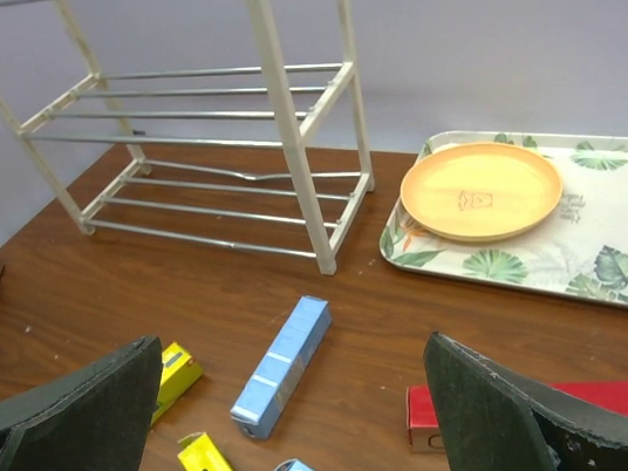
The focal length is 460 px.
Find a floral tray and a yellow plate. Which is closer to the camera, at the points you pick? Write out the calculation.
Floral tray: pixel (593, 251), depth ≈ 52.5 cm
Yellow plate: pixel (476, 192), depth ≈ 62.4 cm
Depths: 52.5 < 62.4
Closer to the camera: floral tray
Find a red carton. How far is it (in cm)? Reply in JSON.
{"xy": [621, 397], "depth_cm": 37.0}
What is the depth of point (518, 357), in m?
0.465
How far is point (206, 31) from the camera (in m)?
0.773
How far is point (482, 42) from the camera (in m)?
0.623
